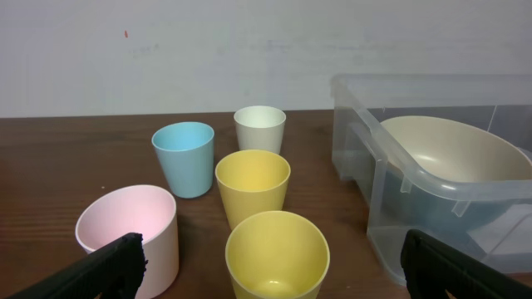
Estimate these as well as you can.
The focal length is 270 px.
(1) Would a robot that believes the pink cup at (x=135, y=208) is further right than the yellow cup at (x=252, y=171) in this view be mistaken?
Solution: Yes.
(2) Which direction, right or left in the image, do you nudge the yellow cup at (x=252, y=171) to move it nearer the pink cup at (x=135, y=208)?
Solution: Left.
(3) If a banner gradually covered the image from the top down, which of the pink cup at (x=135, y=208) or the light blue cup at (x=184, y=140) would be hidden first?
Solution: The light blue cup.
